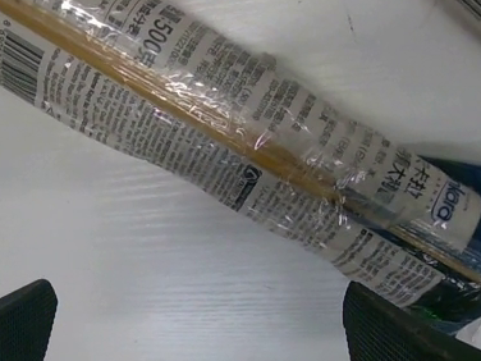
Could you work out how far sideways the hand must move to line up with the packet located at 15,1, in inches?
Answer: 2.8 in to the left
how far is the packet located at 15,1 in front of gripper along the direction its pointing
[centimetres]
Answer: 10.5 cm
